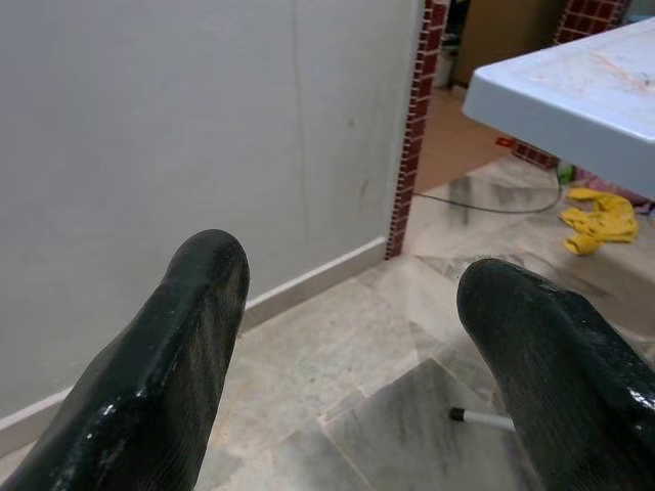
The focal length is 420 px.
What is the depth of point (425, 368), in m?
1.017
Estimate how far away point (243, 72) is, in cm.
72.4
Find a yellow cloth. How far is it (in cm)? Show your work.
Position in the image: (600, 220)
Endpoints: (566, 224), (632, 209)
Size in pixels = √((632 − 566)² + (224 − 209)²) = 68 px
Actual size ≈ 23.6 cm
Distance from the camera = focal length × actual size ÷ size in pixels = 420 × 23.6 ÷ 68 = 145.8 cm
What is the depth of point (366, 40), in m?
0.845
